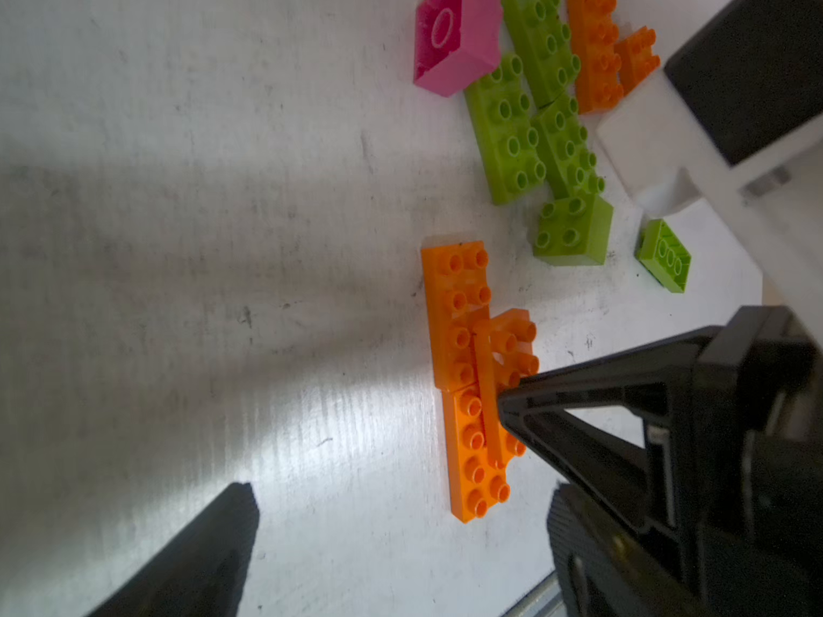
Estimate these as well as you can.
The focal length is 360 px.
(1) Does the robot need to move its hand up or down, as its camera sees things, to point at the orange lego assembly near (639, 63)? Return JSON.
Solution: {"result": "up"}
(2) I need to center on the small pink plastic brick near (460, 11). Shift left or right? Return JSON.
Solution: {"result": "right"}
(3) The small pink plastic brick near (460, 11) relative to the end effector axis, up/down, as seen from the wrist camera (centimetres)? No need to be exact. Return JSON. Use signs: + is up.
Solution: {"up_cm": 12}
(4) wrist camera vertical offset from the gripper's centerline to the green cube near (572, 242)
(Unit: centimetres) No need to be exact. Return JSON. Count up as positive.
Solution: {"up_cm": 3}
(5) For alignment with the orange lego assembly near (639, 63), is a left correction of the hand required? Return JSON.
Solution: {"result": false}
(6) Checking alignment with the green cube near (572, 242): does the arm go left or right? Return JSON.
Solution: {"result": "right"}
(7) Compute the distance along the gripper's forward axis from the finger tips to the green cube near (572, 242). (Unit: centimetres) No need to be exact. Return JSON.
Solution: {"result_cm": 11}
